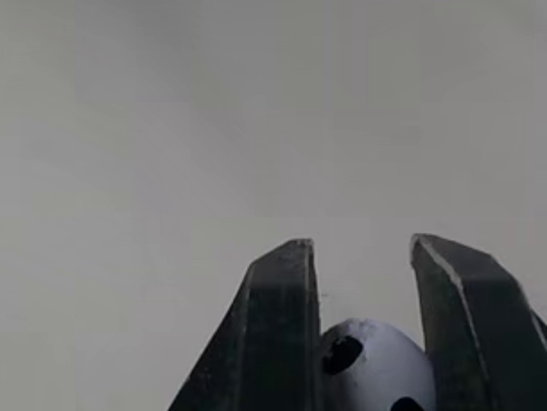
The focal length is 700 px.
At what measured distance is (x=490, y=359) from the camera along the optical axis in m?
0.067

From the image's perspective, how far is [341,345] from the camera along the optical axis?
84mm

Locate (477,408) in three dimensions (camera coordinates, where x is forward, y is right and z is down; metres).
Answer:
(0.067, 0.020, 0.020)

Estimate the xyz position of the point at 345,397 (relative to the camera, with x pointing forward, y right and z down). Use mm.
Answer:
(81, 8, 22)

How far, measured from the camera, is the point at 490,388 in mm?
65

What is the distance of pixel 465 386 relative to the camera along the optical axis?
7.1 cm

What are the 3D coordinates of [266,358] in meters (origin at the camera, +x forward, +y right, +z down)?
(0.070, -0.001, 0.015)

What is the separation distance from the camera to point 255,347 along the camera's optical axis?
0.071 metres

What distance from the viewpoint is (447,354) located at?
0.078 meters

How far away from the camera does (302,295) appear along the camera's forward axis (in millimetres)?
77

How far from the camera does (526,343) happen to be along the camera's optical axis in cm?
6.9

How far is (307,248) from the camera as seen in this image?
0.087 m
